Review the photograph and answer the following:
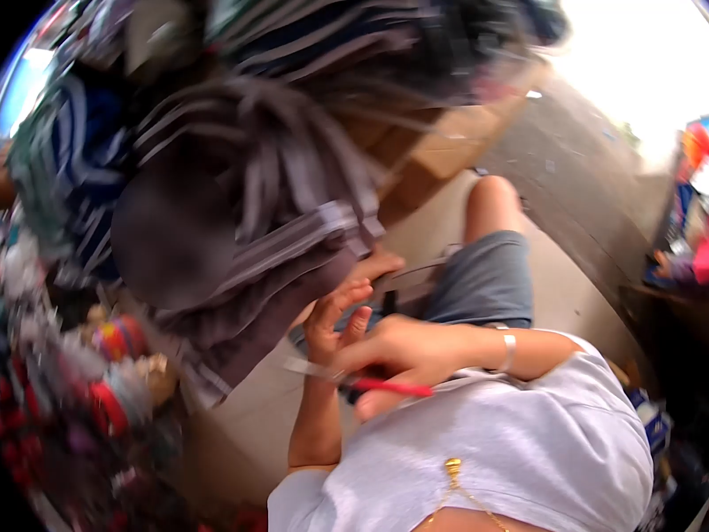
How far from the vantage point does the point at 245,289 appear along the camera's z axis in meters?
0.25

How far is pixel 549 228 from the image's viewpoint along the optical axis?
879 millimetres

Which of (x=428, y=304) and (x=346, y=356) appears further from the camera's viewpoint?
(x=428, y=304)

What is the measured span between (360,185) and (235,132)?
0.456 ft

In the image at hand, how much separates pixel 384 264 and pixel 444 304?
1.317ft

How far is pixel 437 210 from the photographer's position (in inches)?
38.32

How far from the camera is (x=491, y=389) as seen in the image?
22.5cm

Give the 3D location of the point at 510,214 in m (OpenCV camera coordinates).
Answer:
(0.322, -0.108, 0.492)

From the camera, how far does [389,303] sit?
58.8cm

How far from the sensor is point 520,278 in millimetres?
445

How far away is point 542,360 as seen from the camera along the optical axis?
0.24 meters

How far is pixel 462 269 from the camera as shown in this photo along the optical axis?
1.549ft

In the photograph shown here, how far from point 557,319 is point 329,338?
1.09 m

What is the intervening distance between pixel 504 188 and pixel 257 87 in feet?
1.67

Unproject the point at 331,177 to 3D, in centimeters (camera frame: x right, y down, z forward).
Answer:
(-2.2, -8.3, 24.7)

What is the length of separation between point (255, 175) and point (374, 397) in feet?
0.70

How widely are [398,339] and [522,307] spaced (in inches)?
14.29

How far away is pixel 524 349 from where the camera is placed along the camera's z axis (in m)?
0.24

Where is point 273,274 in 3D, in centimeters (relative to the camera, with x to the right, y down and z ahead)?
(-7.6, 0.8, 24.9)
